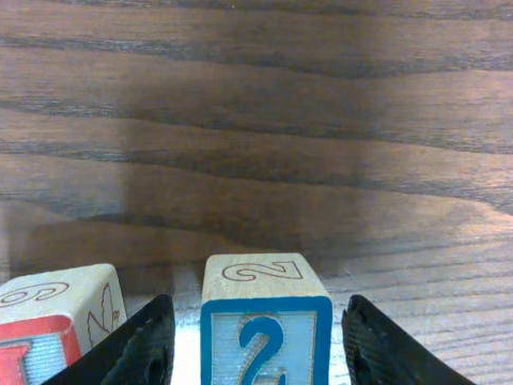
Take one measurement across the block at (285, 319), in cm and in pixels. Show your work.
True size ≈ 2.9 cm
Endpoints: (201, 319), (331, 319)
Size in the image = 331 − 201 = 130 px
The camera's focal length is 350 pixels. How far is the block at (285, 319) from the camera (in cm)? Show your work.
Depth = focal length × true size / size in the image = 350 × 2.9 / 130 = 7.8 cm
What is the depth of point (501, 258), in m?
0.12
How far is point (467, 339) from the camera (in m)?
0.12
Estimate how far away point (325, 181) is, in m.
0.10
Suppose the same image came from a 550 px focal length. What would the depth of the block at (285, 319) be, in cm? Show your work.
Depth = focal length × true size / size in the image = 550 × 2.9 / 130 = 12.3 cm
